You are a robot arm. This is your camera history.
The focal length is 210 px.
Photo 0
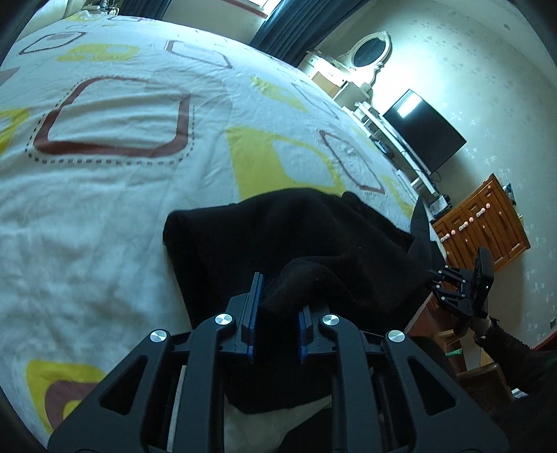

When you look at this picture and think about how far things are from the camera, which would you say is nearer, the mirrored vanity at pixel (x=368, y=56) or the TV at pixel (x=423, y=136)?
the TV
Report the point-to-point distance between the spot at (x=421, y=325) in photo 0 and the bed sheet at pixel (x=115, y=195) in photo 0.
184.0 cm
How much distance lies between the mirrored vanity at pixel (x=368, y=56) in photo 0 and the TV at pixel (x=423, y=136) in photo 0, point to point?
158.8 cm
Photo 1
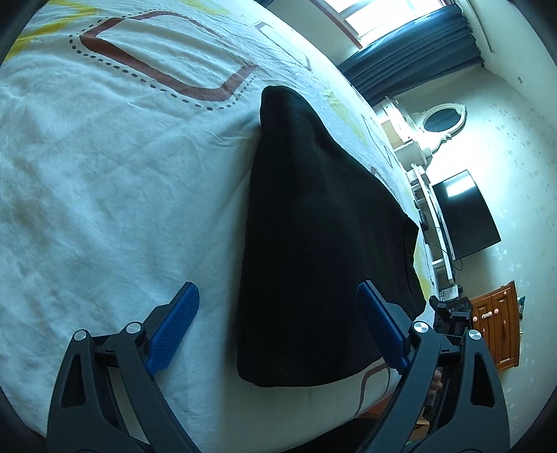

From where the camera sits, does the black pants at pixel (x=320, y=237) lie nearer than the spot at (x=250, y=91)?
yep
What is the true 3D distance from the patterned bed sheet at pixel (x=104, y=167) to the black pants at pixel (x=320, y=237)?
13.9 cm
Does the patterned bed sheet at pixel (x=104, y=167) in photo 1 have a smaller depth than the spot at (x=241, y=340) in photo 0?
nope
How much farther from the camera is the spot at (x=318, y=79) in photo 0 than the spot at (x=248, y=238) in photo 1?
220.2 cm
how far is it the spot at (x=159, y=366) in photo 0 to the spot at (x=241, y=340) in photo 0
3.1 cm
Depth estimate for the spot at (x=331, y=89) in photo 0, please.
221.6 cm
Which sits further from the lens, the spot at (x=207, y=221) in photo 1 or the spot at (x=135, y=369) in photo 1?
the spot at (x=207, y=221) in photo 1
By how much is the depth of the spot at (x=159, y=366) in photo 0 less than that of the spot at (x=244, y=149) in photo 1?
13.4 cm
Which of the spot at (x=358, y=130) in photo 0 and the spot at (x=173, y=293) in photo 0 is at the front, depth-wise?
the spot at (x=173, y=293) in photo 0
